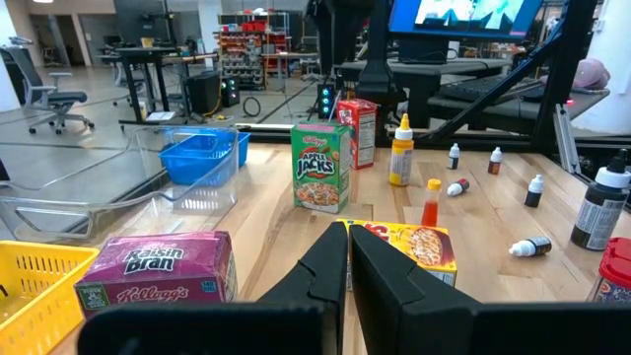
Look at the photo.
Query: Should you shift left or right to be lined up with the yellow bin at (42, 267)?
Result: For the yellow bin at (42, 267), it's left.
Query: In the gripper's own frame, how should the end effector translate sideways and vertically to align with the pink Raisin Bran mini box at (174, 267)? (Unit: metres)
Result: The sideways and vertical offset from the gripper's axis to the pink Raisin Bran mini box at (174, 267) is 0.091 metres left and 0.051 metres down.
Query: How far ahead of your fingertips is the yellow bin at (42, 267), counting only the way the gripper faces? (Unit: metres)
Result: About 0.180 metres.
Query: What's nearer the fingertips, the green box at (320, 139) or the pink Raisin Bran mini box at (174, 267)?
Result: The pink Raisin Bran mini box — that one's closer.
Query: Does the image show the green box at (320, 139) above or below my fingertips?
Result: In the image, the green box at (320, 139) is above the fingertips.
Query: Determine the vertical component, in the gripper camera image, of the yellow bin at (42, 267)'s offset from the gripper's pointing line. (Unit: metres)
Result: Move 0.142 metres down.
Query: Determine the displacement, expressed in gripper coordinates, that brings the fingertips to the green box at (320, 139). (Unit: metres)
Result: The fingertips will meet the green box at (320, 139) after a gripper-frame move of 0.008 metres left, 0.044 metres down and 0.348 metres forward.
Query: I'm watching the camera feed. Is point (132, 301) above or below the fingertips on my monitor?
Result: Point (132, 301) appears below the fingertips in the picture.
